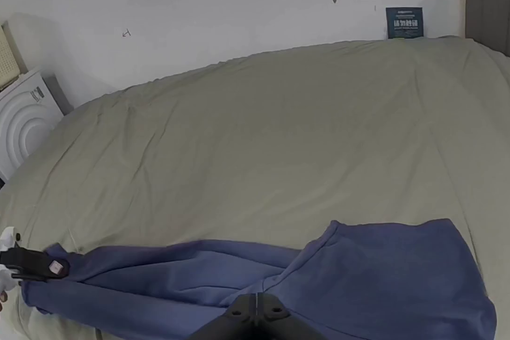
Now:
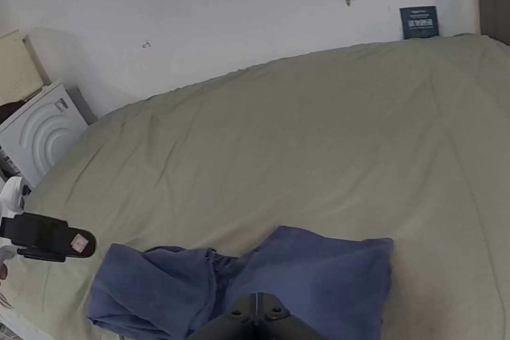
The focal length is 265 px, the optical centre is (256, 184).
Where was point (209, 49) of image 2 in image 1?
[190, 41]
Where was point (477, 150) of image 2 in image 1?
[461, 151]
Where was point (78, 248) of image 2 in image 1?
moved
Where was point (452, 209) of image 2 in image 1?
[438, 208]
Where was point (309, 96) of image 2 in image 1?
[291, 90]
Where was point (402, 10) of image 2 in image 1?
[388, 10]
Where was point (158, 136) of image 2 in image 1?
[136, 127]
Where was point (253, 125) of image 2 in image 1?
[234, 118]
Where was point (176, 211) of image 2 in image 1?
[154, 206]
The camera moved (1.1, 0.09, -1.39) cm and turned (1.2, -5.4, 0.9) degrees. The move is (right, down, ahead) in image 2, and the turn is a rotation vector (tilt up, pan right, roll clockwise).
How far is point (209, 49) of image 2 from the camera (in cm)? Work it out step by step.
Same point in image 1: (190, 41)
Lens distortion: too large to triangulate
Depth ≈ 114.7 cm
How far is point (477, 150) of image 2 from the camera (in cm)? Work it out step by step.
Same point in image 1: (461, 151)
Lens distortion: too large to triangulate
Depth ≈ 35.0 cm
